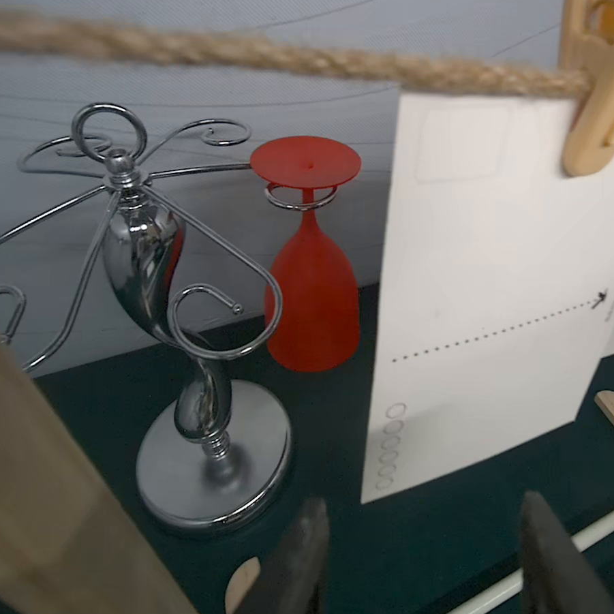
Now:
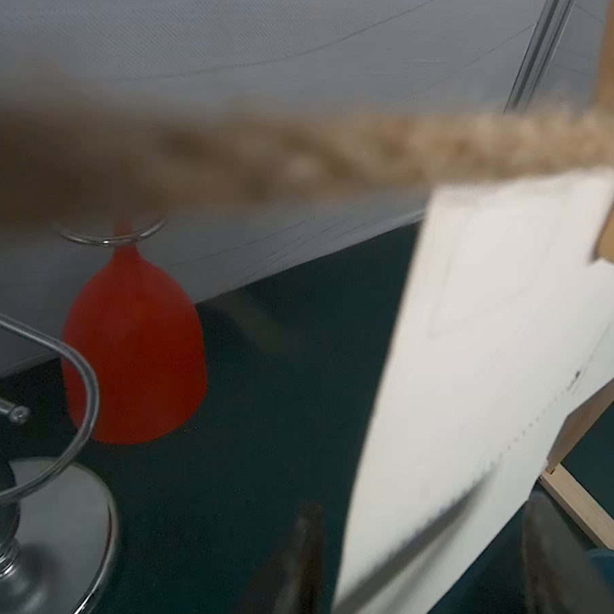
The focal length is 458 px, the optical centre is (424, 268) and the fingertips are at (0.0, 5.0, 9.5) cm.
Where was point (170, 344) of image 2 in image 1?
[335, 299]
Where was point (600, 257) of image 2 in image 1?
[567, 171]
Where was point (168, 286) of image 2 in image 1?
[336, 254]
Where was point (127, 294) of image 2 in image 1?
[309, 253]
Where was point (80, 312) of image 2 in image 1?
[279, 264]
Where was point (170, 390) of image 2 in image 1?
[331, 333]
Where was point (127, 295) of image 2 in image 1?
[309, 254]
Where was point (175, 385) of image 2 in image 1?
[335, 330]
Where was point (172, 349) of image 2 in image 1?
[336, 303]
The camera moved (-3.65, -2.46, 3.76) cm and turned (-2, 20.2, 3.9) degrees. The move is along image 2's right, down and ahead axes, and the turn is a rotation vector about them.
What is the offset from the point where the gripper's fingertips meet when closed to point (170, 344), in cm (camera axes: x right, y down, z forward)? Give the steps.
Match in image 1: (335, 299)
Lens distortion: small
Corrected for the turn = (335, 299) rotated by (2, -20.2, -3.9) degrees = (149, 299)
Shift in y = 299 - 344 = -45 px
Pixels from centre = 299 - 268 = 31 px
Depth = (focal length * move down - pixels from centre * move ahead) / shift = (458 * (-2.46) - 31 * 3.76) / (-45) = (-1126.68 - 116.56) / (-45) = -1243.24 / (-45) = 27.6 cm
Right of the camera ≈ -15.3 cm
Down from the camera ≈ 4.3 cm
From the fingertips = (right, down, depth) - fingertips = (-15.3, 4.3, 27.6) - (0.0, 5.0, 9.5) = (-15.3, -0.7, 18.1) cm
Would the fingertips close on that exact spot? no
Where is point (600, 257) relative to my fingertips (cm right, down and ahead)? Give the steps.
Match in image 1: (567, 171)
Lens distortion: small
Corrected for the turn = (567, 171) rotated by (2, -20.2, -3.9) degrees = (395, 155)
Shift in x = 395 - 600 = -205 px
Pixels from centre = 395 - 424 = -29 px
Depth = (focal length * move right - pixels from centre * move ahead) / shift = (458 * (-3.65) - (-29) * 3.76) / (-205) = (-1671.7 - (-109.04)) / (-205) = -1562.66 / (-205) = 7.6 cm
Right of the camera = (x - centre x) * depth / focal length = (600 - 424) * 7.6 / 458 = 2.9 cm
Down from the camera = (y - centre y) * depth / focal length = (257 - 268) * 7.6 / 458 = -0.2 cm
From the fingertips = (right, down, depth) - fingertips = (2.9, -0.2, 7.6) - (0.0, 5.0, 9.5) = (2.9, -5.2, -1.9) cm
Would the fingertips close on that exact spot? no
